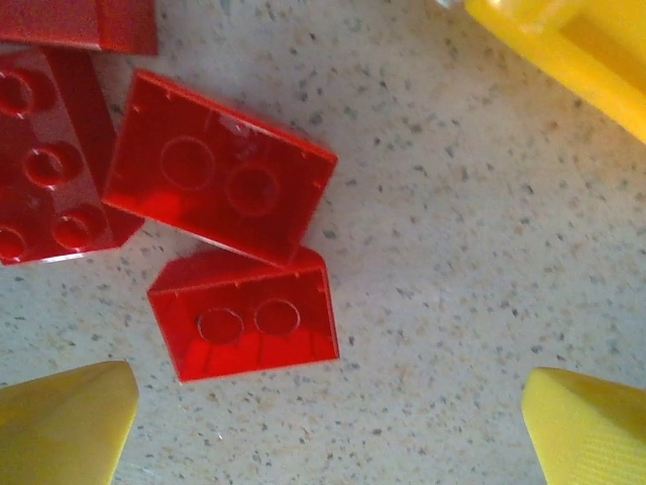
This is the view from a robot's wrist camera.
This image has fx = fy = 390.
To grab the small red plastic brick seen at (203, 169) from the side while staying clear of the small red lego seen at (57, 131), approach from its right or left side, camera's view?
right

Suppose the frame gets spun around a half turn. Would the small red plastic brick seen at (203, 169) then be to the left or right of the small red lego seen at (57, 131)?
left

